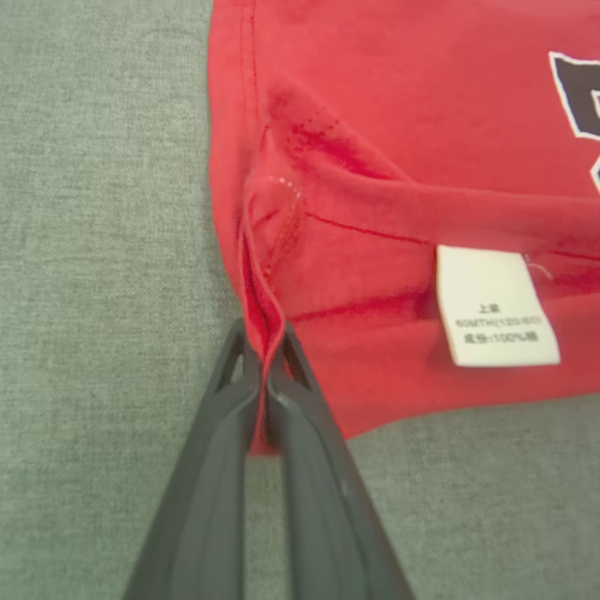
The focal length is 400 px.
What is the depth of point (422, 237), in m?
0.125
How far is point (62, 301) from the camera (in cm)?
10.9
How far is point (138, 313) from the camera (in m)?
0.111
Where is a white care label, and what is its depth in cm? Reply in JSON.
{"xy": [495, 303], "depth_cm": 10.9}
